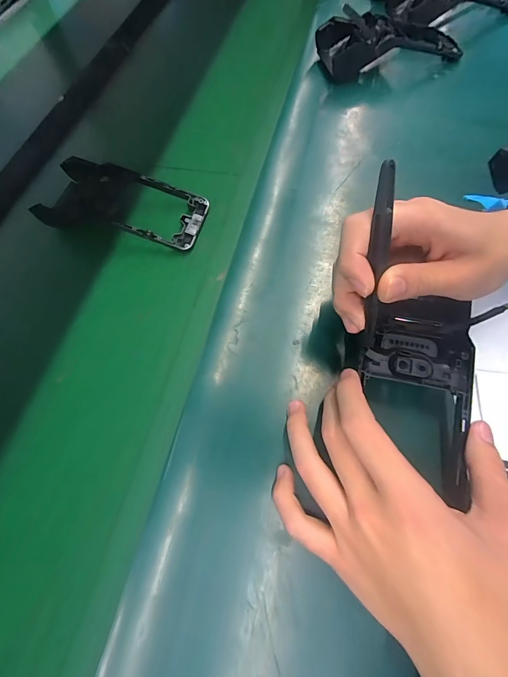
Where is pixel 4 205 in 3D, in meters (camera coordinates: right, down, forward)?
(-0.310, -0.168, 0.366)

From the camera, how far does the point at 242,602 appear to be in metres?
0.222

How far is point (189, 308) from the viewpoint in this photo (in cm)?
31.3

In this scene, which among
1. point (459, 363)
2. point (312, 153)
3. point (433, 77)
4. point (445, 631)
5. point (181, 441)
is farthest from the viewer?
point (433, 77)

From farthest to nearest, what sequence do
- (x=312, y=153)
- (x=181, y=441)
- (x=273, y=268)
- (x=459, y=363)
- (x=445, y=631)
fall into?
(x=312, y=153)
(x=273, y=268)
(x=181, y=441)
(x=459, y=363)
(x=445, y=631)

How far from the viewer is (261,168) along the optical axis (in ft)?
1.197

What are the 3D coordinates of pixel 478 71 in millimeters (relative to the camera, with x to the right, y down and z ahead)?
(301, -365, 425)

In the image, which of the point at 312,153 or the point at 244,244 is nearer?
the point at 244,244

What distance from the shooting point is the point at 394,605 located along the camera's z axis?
0.644ft

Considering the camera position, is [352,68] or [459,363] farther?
[352,68]

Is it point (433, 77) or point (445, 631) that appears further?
point (433, 77)

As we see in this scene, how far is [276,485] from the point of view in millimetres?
232

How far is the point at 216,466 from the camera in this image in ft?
0.824

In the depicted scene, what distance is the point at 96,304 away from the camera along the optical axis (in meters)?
0.321

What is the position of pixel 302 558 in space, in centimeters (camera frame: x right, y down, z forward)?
(2.8, 13.5, 22.9)

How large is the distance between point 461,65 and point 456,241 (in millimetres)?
420

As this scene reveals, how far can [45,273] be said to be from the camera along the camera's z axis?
0.367 metres

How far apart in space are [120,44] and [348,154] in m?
0.472

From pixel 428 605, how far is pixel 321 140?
0.402 metres

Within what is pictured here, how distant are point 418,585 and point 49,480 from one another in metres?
0.265

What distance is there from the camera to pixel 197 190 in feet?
1.166

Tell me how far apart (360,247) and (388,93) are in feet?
1.211

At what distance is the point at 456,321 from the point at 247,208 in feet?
0.723
